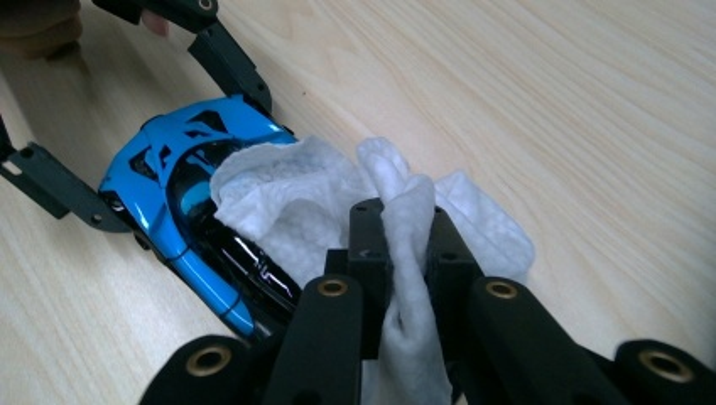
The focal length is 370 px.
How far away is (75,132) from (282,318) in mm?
142

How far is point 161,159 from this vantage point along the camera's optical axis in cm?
13.4

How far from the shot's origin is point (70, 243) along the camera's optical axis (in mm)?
141

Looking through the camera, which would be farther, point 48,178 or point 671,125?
point 671,125

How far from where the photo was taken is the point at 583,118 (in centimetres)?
18.6

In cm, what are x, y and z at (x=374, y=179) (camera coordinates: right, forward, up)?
(0.5, 10.1, 0.7)

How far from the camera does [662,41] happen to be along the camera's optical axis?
219 mm

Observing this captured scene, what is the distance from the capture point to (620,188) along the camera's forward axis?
16.8 cm

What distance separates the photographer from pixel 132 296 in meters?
0.133

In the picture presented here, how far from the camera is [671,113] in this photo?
7.54 inches

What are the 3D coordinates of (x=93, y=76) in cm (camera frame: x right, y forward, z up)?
(-13.0, 18.0, 6.3)

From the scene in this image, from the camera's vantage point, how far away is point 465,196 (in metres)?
0.113

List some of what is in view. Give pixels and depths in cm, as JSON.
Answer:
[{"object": "crumpled white wipe", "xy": [338, 206], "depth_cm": 10.2}]

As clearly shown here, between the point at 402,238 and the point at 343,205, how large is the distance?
0.023 m

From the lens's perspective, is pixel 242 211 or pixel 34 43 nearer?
pixel 242 211

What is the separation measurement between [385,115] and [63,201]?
132mm

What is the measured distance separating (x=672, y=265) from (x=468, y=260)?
5.24 inches

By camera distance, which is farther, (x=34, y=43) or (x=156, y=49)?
(x=156, y=49)
